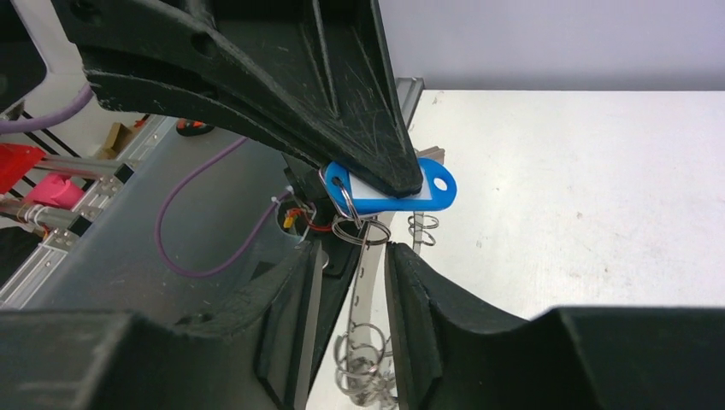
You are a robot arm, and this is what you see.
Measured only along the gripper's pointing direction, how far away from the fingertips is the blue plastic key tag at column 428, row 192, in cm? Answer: About 0.6 centimetres.
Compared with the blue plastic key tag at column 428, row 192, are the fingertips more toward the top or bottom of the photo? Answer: The fingertips are nearer the bottom of the photo than the blue plastic key tag at column 428, row 192.
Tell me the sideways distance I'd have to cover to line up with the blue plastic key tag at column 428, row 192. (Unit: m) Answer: 0.028 metres to the right, more or less.
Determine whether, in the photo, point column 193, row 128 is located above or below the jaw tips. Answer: Point column 193, row 128 appears above the jaw tips in the photo.
